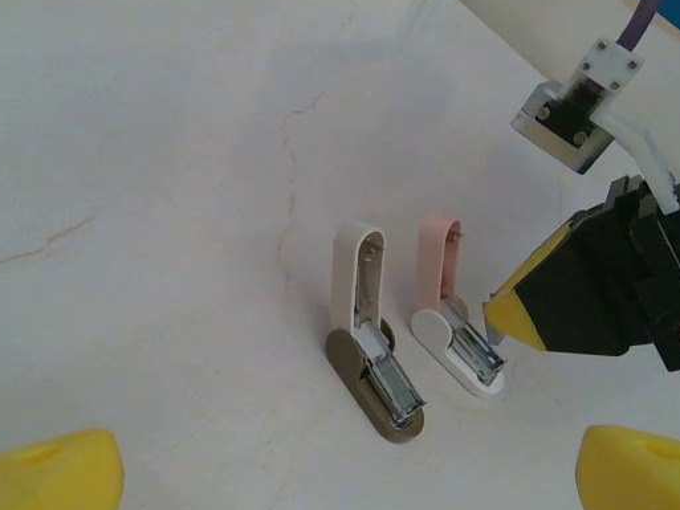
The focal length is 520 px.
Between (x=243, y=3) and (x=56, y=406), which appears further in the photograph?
(x=243, y=3)

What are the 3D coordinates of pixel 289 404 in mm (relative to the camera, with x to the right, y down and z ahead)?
(-24, 72, 251)

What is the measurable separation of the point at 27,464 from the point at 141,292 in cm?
18.5

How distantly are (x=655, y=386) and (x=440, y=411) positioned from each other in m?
0.203

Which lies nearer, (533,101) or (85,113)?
(533,101)

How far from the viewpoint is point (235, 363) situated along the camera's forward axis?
252 mm

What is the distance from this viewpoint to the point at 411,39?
1.945 ft

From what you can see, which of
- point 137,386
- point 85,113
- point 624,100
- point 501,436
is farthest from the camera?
point 624,100

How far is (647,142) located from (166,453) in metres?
0.236

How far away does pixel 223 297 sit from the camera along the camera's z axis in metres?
0.273

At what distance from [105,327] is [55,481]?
174 mm

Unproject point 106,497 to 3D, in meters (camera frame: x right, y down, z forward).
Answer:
(-0.041, 0.042, 0.090)

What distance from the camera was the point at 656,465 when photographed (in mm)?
72

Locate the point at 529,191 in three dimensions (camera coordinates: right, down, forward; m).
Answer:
(0.177, -0.059, 0.485)

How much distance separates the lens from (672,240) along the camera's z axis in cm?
21.3

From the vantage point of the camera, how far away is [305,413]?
0.823ft

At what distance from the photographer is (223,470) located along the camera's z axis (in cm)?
21.9

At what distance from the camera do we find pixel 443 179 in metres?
0.435

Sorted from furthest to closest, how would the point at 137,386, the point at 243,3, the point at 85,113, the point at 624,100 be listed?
the point at 624,100, the point at 243,3, the point at 85,113, the point at 137,386

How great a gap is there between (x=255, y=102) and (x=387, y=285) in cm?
17.5

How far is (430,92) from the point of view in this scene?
1.731 ft

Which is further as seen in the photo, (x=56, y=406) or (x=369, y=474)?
(x=369, y=474)

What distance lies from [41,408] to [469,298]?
257mm
